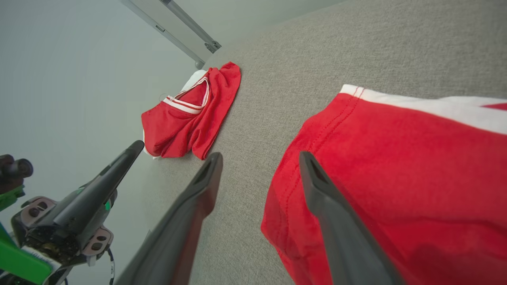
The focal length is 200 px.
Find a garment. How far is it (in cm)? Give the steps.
Pixel: (182, 123)
Edge pixels: (148, 152), (235, 94)
Apparent size = √((235 - 148)² + (152 - 94)²) = 105 px
Physical size ≈ 17.5 cm
Depth = focal length × physical size / apparent size = 200 × 17.5 / 105 = 33.3 cm
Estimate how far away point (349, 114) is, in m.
0.169
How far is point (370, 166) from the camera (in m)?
0.144
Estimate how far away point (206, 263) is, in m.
0.218
